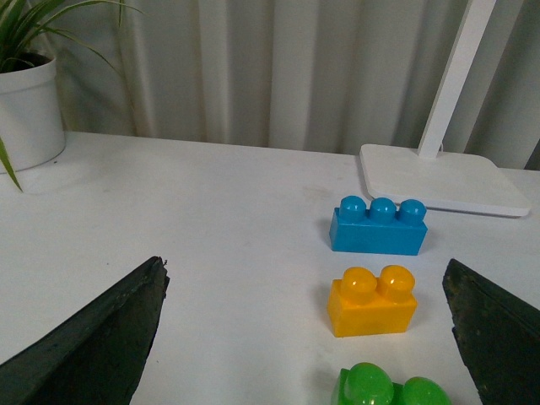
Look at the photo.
Input: distance from fingertips to the yellow block @ <373, 300>? Answer in centimeters. A rough figure will do.
Output: 19 cm
